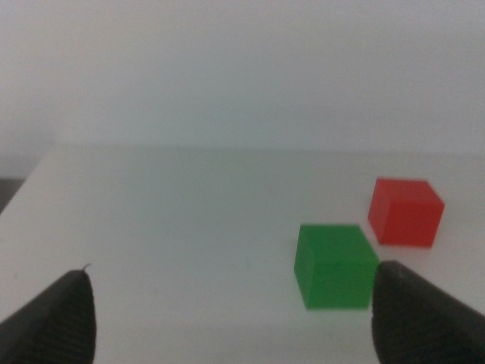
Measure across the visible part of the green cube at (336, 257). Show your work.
True size ~ 6.7 cm
Endpoints: (336, 224), (336, 308)
Apparent size = 308 - 224 = 84 px
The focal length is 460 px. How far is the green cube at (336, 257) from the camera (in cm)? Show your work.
Depth = focal length * true size / apparent size = 460 * 6.7 / 84 = 36.7 cm
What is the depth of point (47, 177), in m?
0.552
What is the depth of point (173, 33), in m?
0.572
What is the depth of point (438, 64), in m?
0.598
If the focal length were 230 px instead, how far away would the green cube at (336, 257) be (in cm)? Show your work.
Depth = focal length * true size / apparent size = 230 * 6.7 / 84 = 18.3 cm
